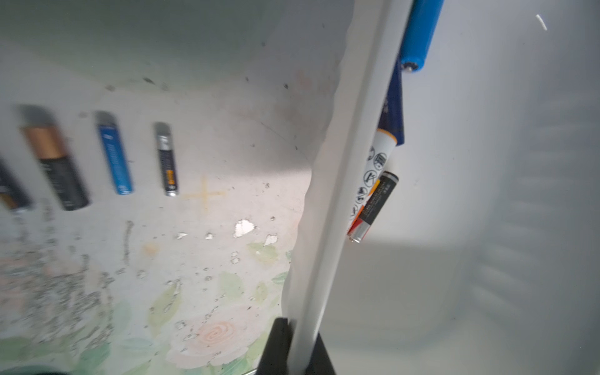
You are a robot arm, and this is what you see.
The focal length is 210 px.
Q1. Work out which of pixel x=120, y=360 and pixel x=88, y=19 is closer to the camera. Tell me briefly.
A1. Going with pixel x=88, y=19.

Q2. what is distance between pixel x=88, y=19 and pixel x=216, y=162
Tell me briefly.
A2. The distance is about 9.8 centimeters.

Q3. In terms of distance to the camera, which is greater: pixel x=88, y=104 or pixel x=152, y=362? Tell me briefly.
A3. Pixel x=152, y=362 lies farther out.

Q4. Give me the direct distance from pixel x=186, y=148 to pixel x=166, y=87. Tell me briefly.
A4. Around 3.9 centimeters, point to point.

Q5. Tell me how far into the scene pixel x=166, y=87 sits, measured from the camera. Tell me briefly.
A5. 13.8 centimeters.

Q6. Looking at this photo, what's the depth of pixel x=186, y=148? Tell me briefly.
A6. I'd say 15.8 centimeters.

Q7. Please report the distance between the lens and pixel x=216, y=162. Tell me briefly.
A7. Maybe 17.1 centimeters.

